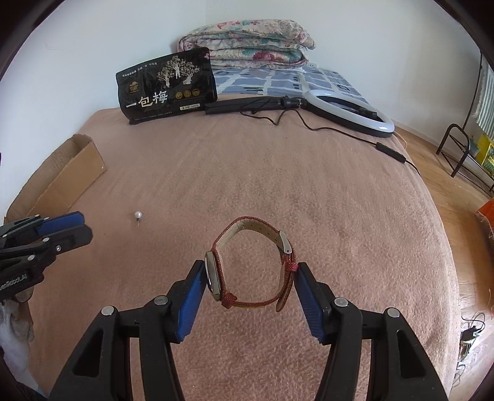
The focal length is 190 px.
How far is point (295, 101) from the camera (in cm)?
37.0
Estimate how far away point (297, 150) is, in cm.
27.0
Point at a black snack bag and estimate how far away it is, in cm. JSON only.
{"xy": [175, 84], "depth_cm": 32.4}
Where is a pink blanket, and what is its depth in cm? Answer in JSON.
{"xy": [357, 215], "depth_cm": 19.4}
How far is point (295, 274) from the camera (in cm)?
10.9
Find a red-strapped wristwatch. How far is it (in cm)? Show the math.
Position in the image: (213, 261)
Edge pixels: (204, 260), (297, 265)
Size in pixels = sqrt((297 - 204)**2 + (265 - 260)**2) = 93 px
True size ~ 5.5 cm
Depth = focal length * true size / size in pixels = 190 * 5.5 / 93 = 11.2 cm
